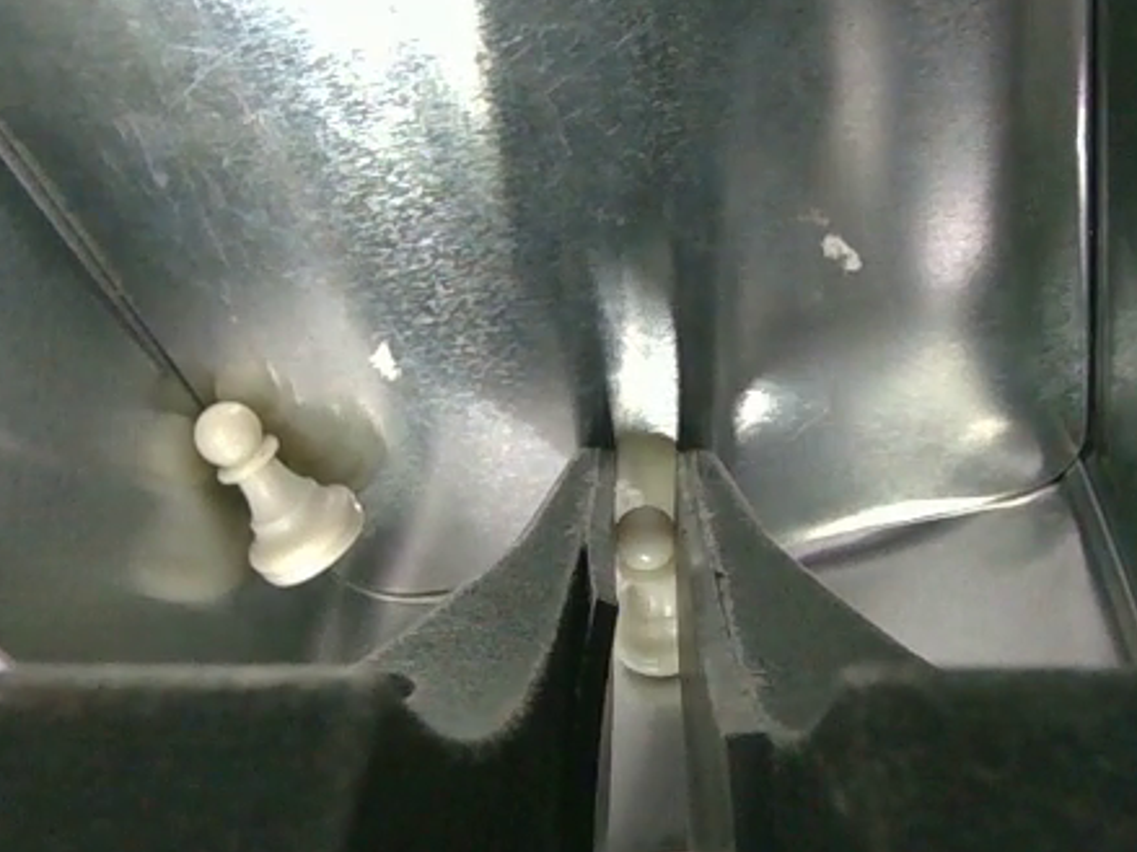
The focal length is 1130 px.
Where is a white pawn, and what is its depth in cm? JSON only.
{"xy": [304, 516], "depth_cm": 14.7}
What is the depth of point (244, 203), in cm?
12.5
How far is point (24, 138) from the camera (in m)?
0.118
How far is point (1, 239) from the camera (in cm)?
11.7
